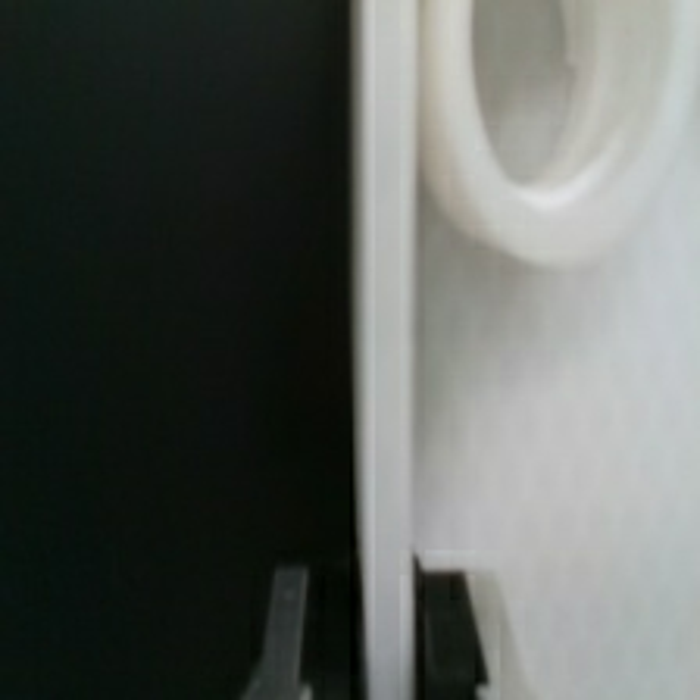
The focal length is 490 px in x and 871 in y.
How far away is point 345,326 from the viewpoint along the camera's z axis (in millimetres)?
94

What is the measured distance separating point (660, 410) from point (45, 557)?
0.128 metres

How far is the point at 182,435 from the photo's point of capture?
0.313 ft

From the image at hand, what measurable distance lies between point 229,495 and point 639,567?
0.090 meters

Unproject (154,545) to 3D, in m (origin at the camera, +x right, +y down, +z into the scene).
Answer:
(-0.039, 0.022, 0.097)

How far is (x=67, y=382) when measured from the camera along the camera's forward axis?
93mm

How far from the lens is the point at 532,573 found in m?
0.110

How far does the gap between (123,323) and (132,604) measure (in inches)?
1.25

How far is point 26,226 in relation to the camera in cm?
9.0

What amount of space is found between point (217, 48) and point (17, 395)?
2.07 inches

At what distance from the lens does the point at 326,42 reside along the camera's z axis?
8.9cm

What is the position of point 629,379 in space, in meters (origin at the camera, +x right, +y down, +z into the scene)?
(0.059, 0.004, 0.106)

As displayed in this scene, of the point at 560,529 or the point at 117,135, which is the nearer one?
the point at 117,135

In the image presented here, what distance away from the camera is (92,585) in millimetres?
98

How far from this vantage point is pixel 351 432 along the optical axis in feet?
0.316

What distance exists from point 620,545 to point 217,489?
0.286 feet

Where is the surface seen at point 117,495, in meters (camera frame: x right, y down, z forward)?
(-0.046, 0.016, 0.096)

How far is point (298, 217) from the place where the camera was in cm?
9.2
